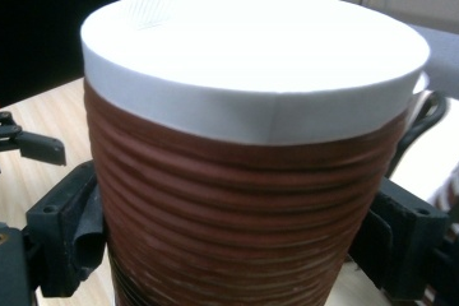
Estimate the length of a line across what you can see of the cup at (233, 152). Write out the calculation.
Actual size ≈ 5.8 cm
Opposite edges: (92, 153), (392, 151)
Size in pixels = √((392 - 92)² + (153 - 151)²) = 300 px
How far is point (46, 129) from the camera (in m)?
0.407
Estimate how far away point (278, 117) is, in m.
0.039
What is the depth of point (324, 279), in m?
0.064
